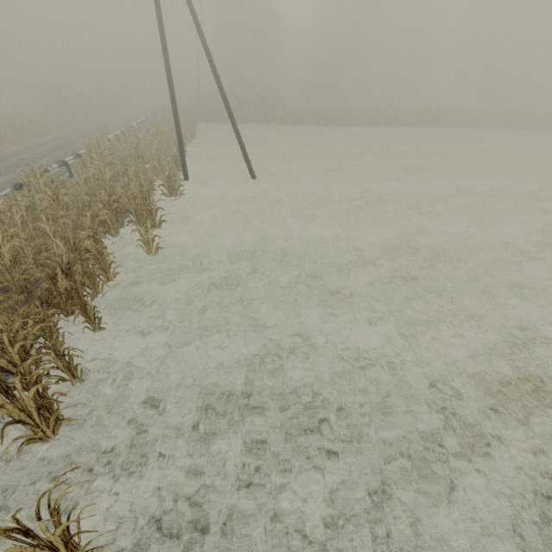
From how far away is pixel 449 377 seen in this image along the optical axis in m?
5.59

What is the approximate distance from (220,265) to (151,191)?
6695mm

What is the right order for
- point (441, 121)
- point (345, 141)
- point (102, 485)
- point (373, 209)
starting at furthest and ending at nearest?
point (441, 121)
point (345, 141)
point (373, 209)
point (102, 485)

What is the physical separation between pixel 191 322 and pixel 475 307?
24.3 feet

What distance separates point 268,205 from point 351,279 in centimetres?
665

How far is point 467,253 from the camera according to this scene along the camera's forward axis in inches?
381

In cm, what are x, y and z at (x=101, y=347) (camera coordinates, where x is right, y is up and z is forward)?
(-387, -158, 612)

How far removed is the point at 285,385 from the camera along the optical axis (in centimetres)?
541

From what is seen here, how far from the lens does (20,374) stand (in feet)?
15.8

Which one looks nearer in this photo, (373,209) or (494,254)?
(494,254)

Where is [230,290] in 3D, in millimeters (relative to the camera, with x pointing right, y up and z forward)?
(-1294, -407, 7887)

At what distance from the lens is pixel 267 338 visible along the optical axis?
6.40 meters

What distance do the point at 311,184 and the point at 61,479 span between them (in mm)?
15715

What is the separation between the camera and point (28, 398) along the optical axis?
3777 millimetres

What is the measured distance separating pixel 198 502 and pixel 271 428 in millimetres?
1433

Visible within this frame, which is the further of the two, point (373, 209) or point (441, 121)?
point (441, 121)

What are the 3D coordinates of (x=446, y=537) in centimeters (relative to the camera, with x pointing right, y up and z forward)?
(222, -342, 360)

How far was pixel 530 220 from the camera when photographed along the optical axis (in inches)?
467

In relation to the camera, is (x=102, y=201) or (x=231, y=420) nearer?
(x=231, y=420)

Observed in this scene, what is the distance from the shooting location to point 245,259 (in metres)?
9.30

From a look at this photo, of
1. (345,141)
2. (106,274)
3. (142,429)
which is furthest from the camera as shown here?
(345,141)

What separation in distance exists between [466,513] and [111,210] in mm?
11503
